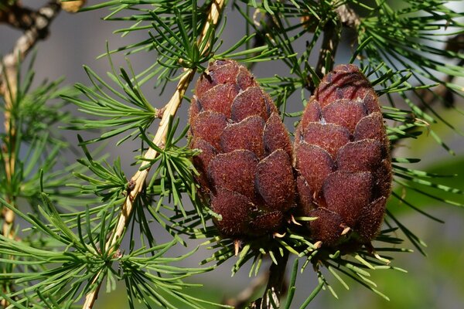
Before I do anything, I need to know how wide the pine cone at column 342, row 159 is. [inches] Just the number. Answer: 0.6
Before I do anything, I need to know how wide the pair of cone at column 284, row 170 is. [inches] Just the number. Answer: 1.4
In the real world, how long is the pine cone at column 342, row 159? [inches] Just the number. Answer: 1.2
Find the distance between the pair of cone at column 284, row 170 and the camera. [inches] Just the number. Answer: 6.8
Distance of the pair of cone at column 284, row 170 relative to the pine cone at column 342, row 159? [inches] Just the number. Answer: 0.4
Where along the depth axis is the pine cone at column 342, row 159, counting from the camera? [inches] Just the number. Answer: 6.8
